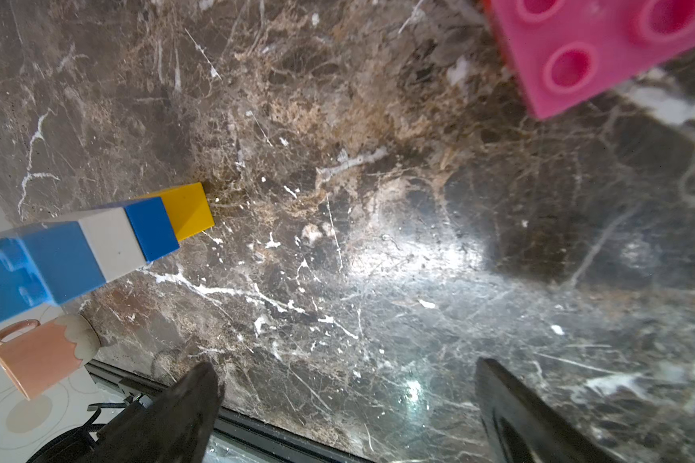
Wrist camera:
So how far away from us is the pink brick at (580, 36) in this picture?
5.9 cm
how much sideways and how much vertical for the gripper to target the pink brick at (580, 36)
5.1 cm right, 9.6 cm up
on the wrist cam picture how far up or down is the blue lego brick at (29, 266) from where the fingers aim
2.0 cm up
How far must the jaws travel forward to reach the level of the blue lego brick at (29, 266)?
3.2 cm
